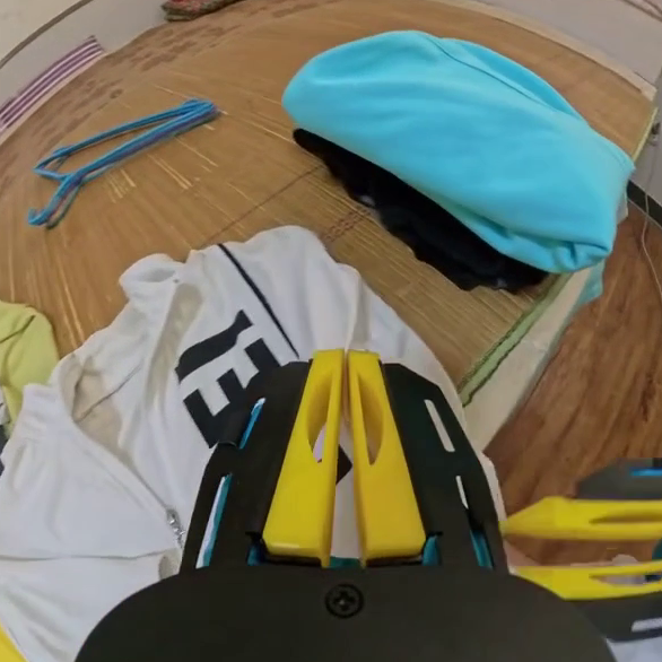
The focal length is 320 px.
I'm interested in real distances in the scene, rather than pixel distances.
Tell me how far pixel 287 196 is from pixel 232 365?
19.6 centimetres

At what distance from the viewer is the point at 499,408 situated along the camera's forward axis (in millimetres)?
214

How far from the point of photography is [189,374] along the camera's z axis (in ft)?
0.785

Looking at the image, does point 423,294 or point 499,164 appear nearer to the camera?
point 499,164

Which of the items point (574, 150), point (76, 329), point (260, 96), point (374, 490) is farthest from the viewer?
point (260, 96)

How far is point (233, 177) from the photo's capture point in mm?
356

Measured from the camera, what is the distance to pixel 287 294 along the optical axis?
0.247 meters

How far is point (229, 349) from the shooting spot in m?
0.241

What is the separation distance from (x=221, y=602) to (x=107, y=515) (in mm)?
240

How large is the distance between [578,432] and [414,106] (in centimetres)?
87.7

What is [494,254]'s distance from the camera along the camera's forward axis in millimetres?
227

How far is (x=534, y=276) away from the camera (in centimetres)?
24.0

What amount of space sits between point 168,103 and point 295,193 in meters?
0.450

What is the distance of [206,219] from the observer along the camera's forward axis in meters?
0.329

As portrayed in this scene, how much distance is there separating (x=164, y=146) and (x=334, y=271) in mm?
400

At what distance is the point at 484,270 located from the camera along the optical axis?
23.3 centimetres

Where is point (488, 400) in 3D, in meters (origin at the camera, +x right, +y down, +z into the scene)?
(0.118, 0.051, 0.217)

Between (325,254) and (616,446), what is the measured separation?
0.956m

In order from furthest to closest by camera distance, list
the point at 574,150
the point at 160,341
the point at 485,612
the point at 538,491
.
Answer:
the point at 538,491
the point at 160,341
the point at 574,150
the point at 485,612

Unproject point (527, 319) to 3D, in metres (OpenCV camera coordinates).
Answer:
(0.167, -0.013, 0.241)

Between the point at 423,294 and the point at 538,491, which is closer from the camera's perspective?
the point at 423,294

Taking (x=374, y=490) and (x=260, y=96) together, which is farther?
(x=260, y=96)

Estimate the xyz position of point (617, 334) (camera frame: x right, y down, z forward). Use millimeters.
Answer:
(895, -8, 749)
